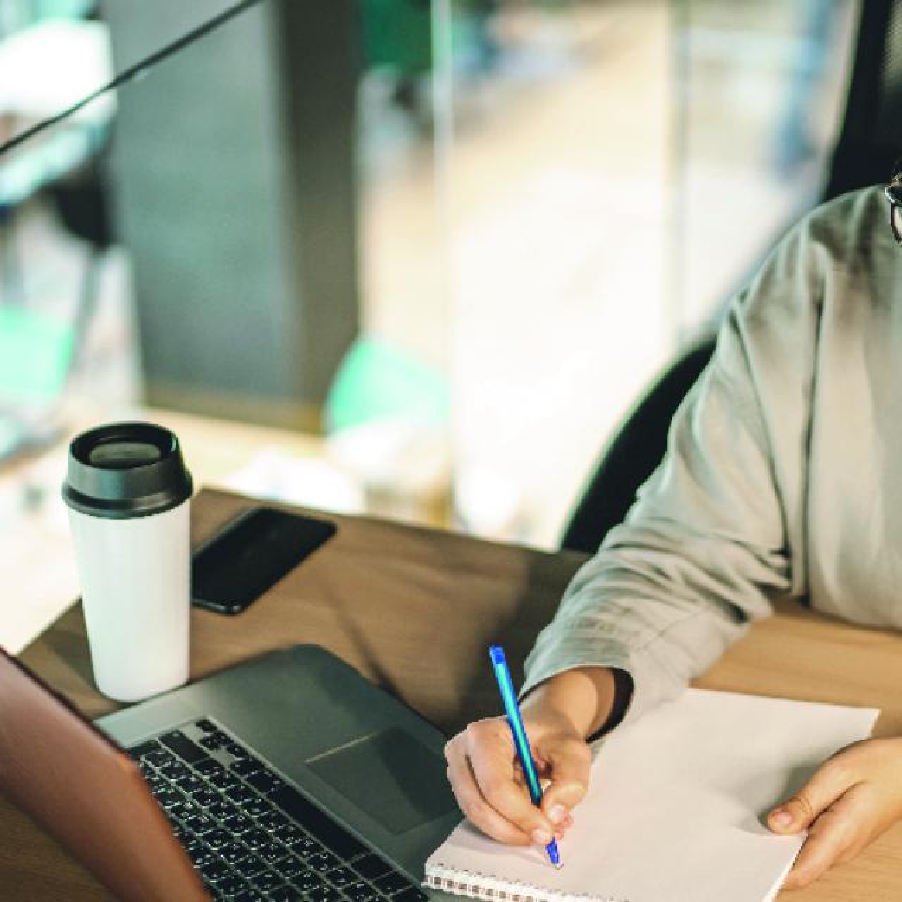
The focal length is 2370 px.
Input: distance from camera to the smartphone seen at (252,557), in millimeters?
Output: 1689 mm
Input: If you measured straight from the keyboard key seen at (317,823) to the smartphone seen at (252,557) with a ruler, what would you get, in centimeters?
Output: 33.9 cm
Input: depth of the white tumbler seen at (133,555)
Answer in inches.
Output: 57.7 in
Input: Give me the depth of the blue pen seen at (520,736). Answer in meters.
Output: 1.381 m
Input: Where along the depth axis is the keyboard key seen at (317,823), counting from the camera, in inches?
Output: 54.6 in
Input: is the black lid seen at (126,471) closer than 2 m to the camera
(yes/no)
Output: Yes
